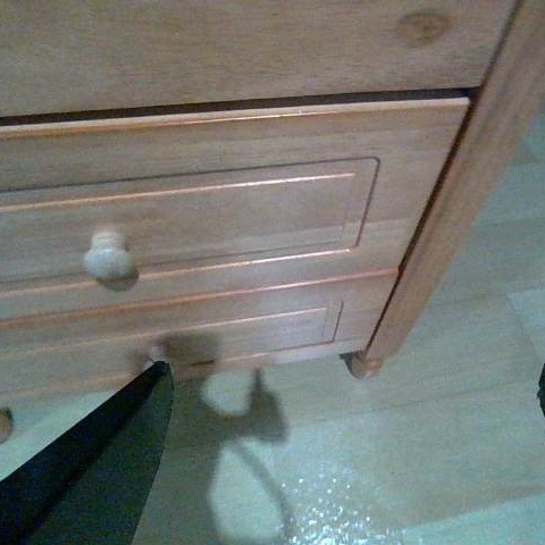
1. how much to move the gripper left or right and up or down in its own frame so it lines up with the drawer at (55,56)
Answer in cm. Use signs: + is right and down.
-10, -6
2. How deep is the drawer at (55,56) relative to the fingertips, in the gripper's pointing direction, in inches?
4
